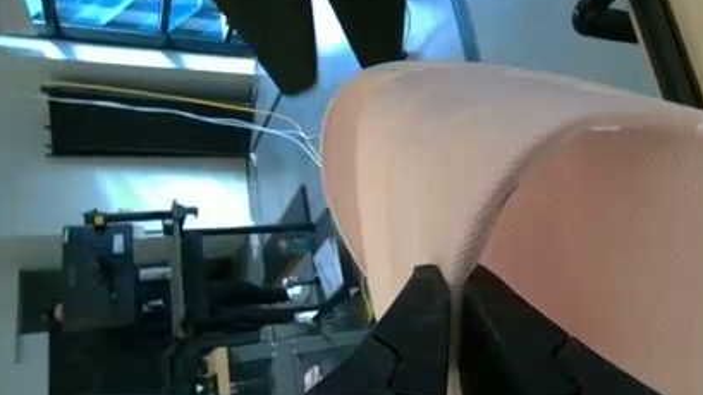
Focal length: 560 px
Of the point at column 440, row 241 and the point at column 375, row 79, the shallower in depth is the point at column 440, row 241.
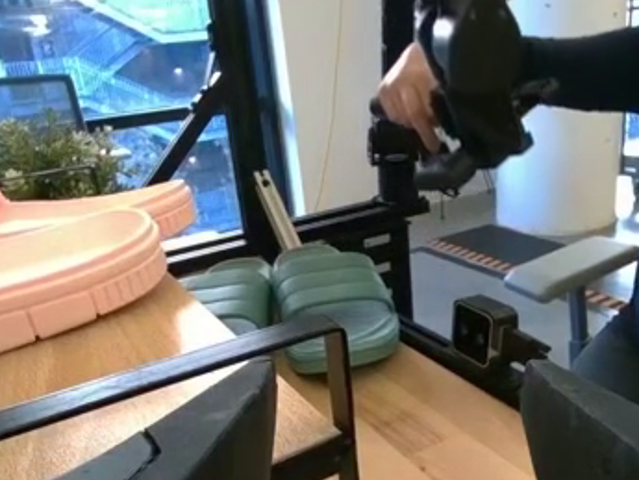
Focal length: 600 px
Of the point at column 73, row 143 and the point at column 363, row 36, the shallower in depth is the point at column 73, row 143.
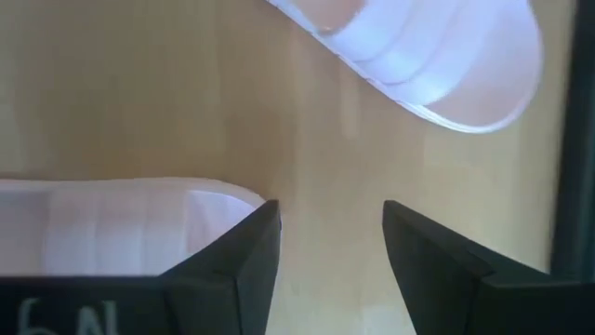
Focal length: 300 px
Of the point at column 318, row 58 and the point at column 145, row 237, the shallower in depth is the point at column 145, row 237.
